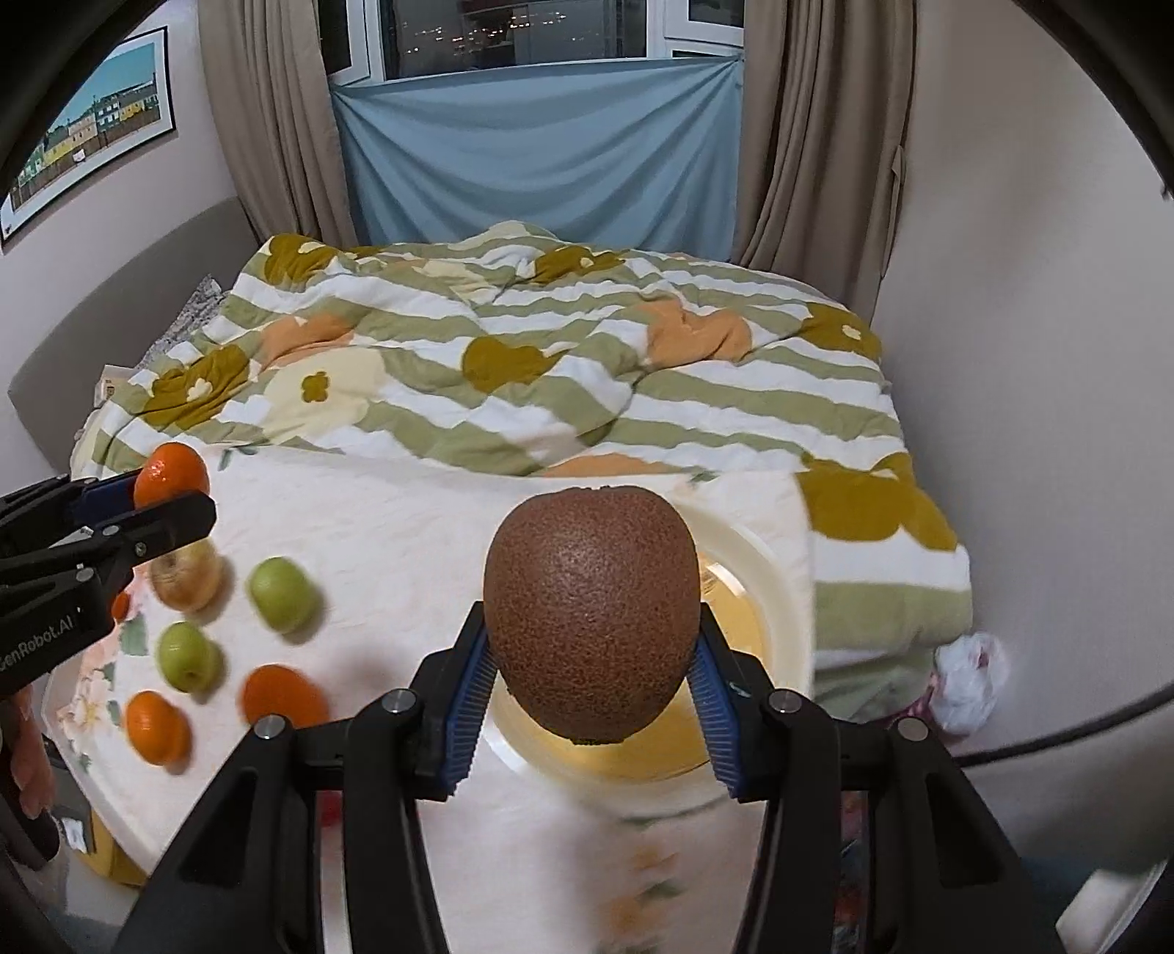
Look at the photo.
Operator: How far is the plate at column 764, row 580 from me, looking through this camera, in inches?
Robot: approx. 10.5 in
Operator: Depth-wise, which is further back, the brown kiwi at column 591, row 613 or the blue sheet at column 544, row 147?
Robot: the blue sheet
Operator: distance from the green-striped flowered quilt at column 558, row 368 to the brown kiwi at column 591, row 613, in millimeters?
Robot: approx. 612 mm
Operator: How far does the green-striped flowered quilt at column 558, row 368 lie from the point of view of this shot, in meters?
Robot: approx. 0.656 m
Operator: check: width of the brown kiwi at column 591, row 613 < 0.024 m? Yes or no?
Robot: no
